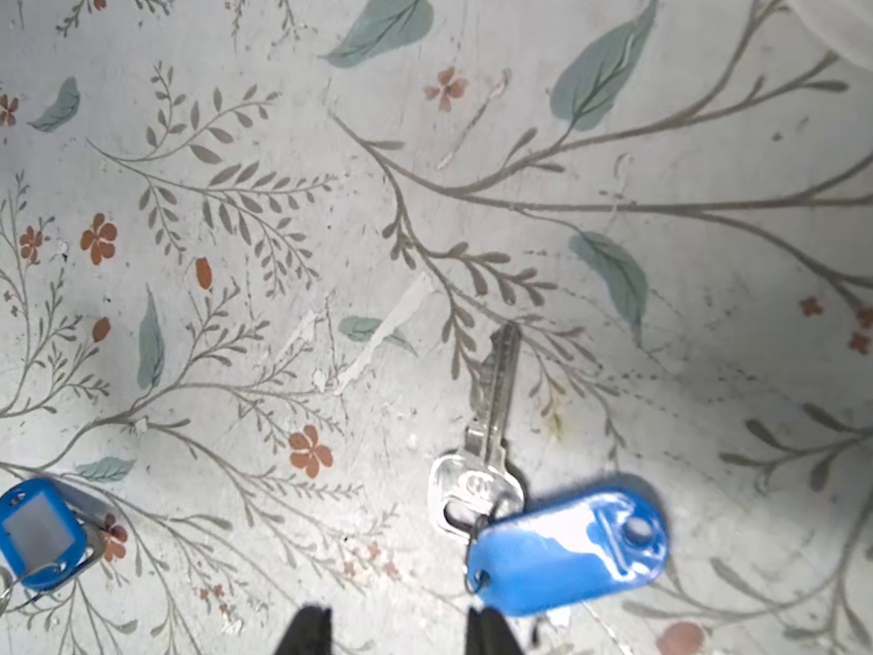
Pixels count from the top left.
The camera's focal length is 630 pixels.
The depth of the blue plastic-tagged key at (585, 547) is 5.8 inches.
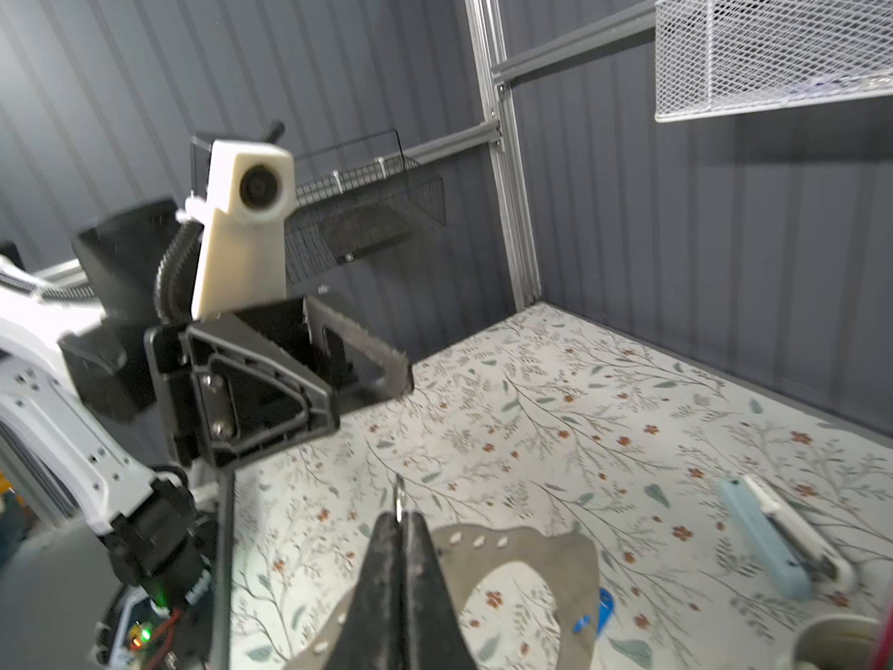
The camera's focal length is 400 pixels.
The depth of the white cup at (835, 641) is 9.2 inches.
